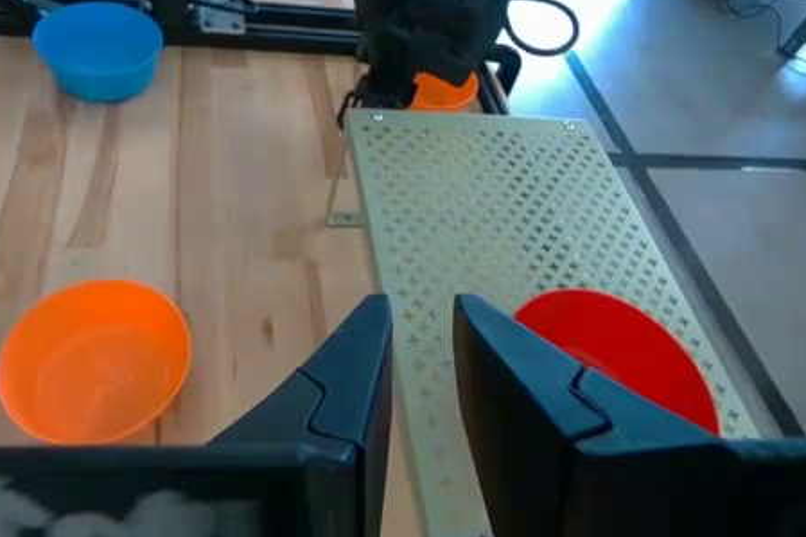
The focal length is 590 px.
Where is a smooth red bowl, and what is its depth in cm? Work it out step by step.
Pixel: (587, 322)
Opposite edges: (539, 294), (708, 392)
Span in the image = sqrt((708 - 539)**2 + (392 - 294)**2) = 195 px
Physical span ~ 10.3 cm
Distance = focal length * physical span / span in the image = 590 * 10.3 / 195 = 31.2 cm
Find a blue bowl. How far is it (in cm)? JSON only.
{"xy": [97, 40], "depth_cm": 62.8}
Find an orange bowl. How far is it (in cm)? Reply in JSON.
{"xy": [92, 365], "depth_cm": 42.5}
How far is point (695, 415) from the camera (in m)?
0.308
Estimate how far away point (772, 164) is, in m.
2.402
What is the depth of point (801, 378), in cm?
172.3
